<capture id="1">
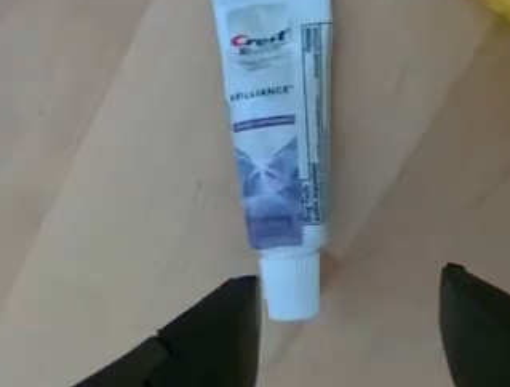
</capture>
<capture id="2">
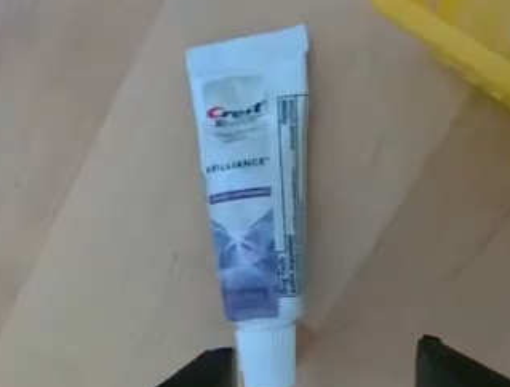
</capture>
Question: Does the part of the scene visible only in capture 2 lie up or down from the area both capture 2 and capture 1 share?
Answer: up

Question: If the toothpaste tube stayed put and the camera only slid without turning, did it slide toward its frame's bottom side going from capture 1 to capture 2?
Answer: no

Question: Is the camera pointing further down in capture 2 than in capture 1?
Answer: no

